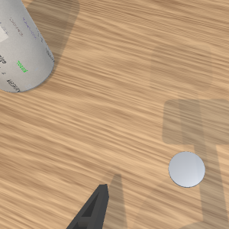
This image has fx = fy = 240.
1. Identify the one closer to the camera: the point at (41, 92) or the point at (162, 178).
the point at (162, 178)
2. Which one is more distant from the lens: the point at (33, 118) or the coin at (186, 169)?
the point at (33, 118)
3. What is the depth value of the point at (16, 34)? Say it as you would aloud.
eighteen centimetres
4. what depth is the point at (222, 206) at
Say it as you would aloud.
fifteen centimetres
